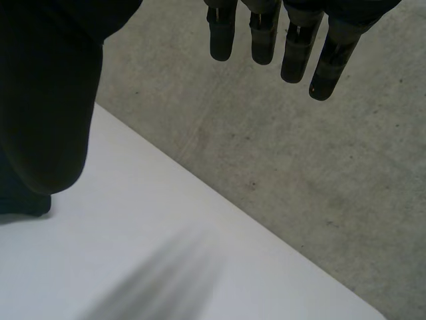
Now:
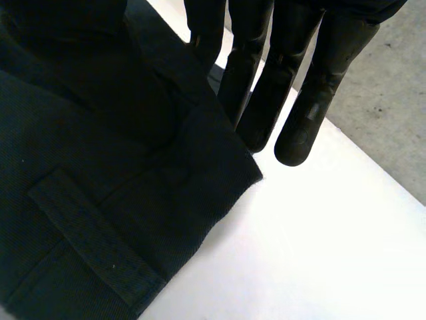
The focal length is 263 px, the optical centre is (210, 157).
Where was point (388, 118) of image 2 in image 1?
[259, 189]
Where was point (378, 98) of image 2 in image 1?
[250, 175]
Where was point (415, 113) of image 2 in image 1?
[275, 184]
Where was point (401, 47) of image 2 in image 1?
[255, 139]
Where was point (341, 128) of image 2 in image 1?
[230, 200]
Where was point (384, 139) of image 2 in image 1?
[261, 204]
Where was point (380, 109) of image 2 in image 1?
[253, 183]
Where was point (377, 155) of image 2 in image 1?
[259, 217]
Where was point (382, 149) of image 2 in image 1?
[262, 212]
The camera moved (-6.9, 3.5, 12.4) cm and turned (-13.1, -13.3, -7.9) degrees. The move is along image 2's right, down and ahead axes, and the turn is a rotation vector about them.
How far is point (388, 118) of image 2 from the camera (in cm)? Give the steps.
Same point in image 1: (259, 189)
Lens distortion: small
Corrected for the turn = (259, 189) rotated by (13.1, 13.3, 7.9) degrees = (325, 140)
Disparity in x = 325 - 388 = -63 px
Pixels from centre = 325 - 210 = 115 px
Depth = (focal length * move right - pixels from centre * move ahead) / disparity = (263 * (-6.9) - 115 * 12.4) / (-63) = (-1814.7 - 1426) / (-63) = -3240.7 / (-63) = 51.4 cm
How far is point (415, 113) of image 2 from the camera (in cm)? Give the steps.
Same point in image 1: (275, 184)
Lens distortion: small
Corrected for the turn = (275, 184) rotated by (13.1, 13.3, 7.9) degrees = (344, 137)
Disparity in x = 344 - 415 = -71 px
Pixels from centre = 344 - 210 = 134 px
Depth = (focal length * move right - pixels from centre * move ahead) / disparity = (263 * (-6.9) - 134 * 12.4) / (-71) = (-1814.7 - 1661.6) / (-71) = -3476.3 / (-71) = 49.0 cm
